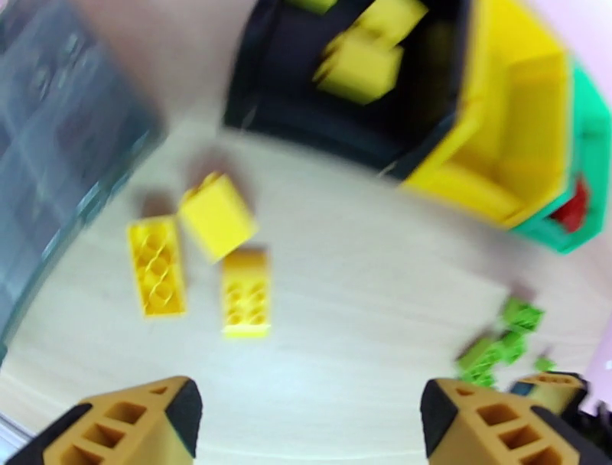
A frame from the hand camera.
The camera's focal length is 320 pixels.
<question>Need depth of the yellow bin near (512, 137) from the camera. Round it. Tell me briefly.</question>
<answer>23 cm from the camera.</answer>
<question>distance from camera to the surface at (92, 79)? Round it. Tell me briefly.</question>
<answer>12 cm, roughly.</answer>
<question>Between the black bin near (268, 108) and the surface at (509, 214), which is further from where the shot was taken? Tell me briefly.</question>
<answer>That would be the surface at (509, 214).</answer>
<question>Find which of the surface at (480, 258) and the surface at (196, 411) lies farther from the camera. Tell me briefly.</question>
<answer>The surface at (480, 258) is further away.</answer>
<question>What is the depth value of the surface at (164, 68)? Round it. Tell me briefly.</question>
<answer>It's roughly 18 cm from the lens.</answer>
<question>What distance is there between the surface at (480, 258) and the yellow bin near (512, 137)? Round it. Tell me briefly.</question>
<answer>Estimated: 12 cm.</answer>
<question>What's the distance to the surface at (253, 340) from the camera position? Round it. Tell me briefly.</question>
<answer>Approximately 23 cm.</answer>
